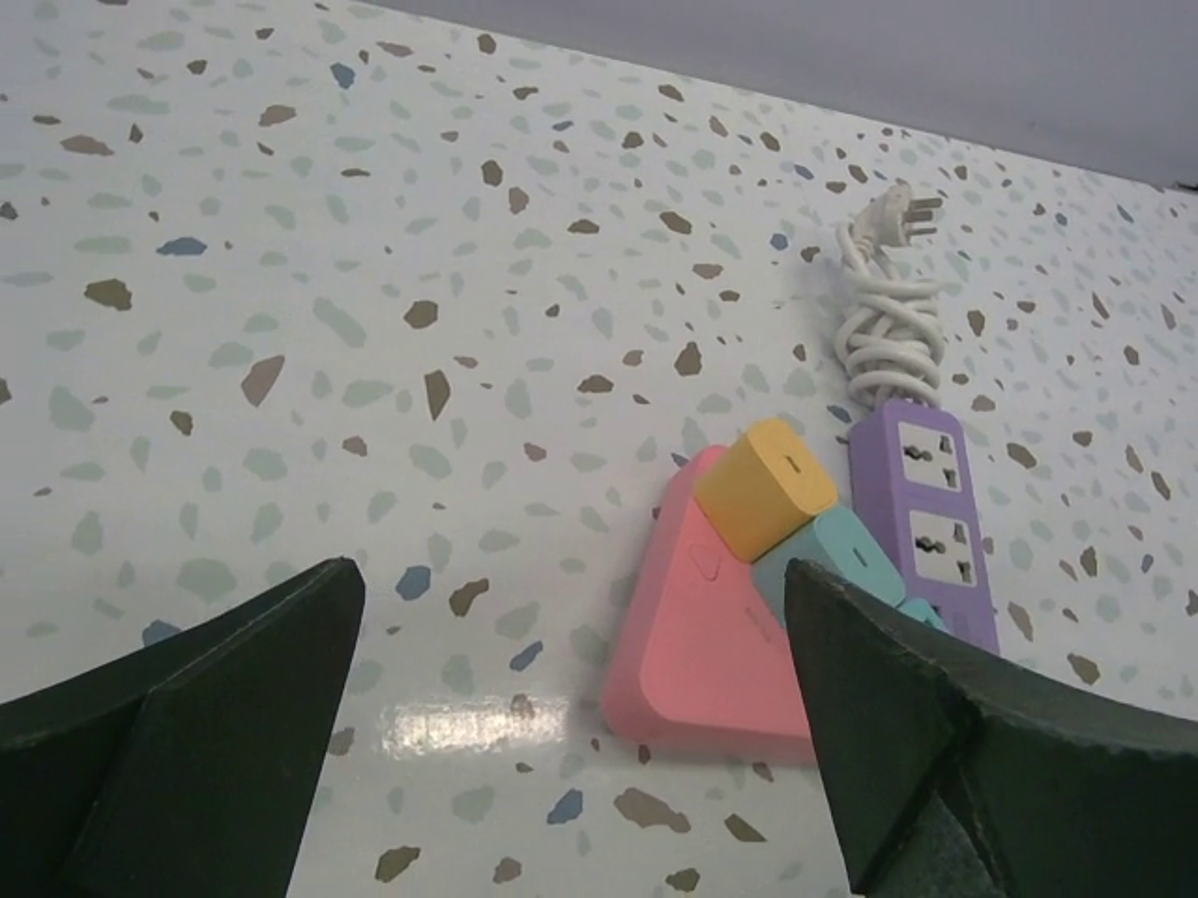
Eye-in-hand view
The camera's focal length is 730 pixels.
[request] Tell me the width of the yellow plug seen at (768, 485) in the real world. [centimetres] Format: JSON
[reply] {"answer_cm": 4.9}
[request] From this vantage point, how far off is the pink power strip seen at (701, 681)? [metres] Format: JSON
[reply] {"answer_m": 0.261}
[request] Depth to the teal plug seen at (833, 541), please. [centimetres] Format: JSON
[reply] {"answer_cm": 27.0}
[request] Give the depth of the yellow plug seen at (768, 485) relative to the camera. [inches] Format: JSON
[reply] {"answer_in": 10.9}
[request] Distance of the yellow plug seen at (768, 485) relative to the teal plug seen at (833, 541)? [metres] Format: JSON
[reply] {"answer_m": 0.032}
